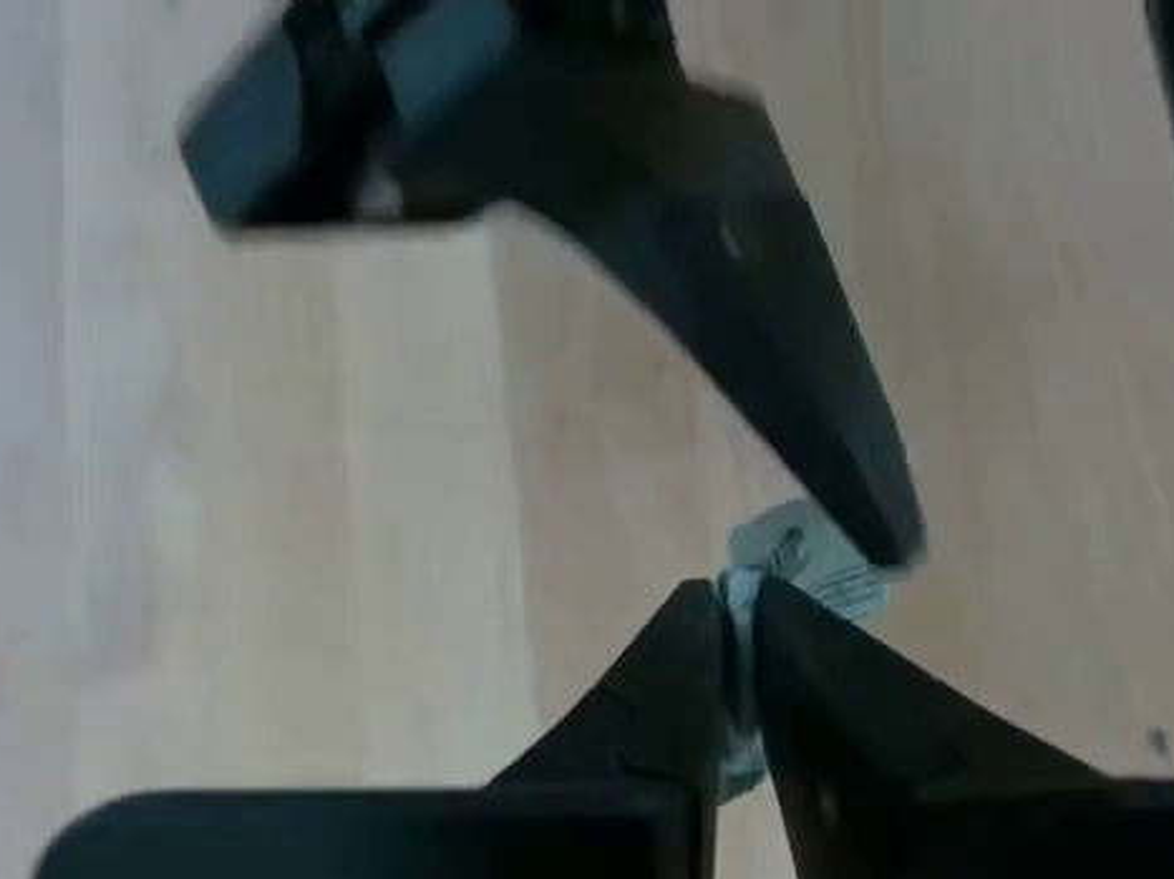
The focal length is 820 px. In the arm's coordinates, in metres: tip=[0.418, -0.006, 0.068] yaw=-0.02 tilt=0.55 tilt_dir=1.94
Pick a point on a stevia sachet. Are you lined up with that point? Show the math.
Stevia sachet: pixel (792, 560)
Where the gripper would land: (775, 600)
Gap right in the picture ~ 0.009 m
Gap up in the picture ~ 0.006 m
Picture right, in the arm's axes = (cos(yaw), sin(yaw)) = (cos(-0.02), sin(-0.02)) = (1.000, -0.020)
Picture up, in the arm's axes = (-sin(yaw), cos(yaw)) = (0.020, 1.000)
Move = gap right * picture right + gap up * picture up = 0.009 * (1.000, -0.020) + 0.006 * (0.020, 1.000) = (0.009, 0.006) m
Goal = tip + move = (0.418, -0.006) + (0.009, 0.006) = (0.427, 0.000) m
Length of the move = sqrt(0.009**2 + 0.006**2) = 0.011 m
Lined up (within 0.02 m)? 0.011 < 0.02, so yes
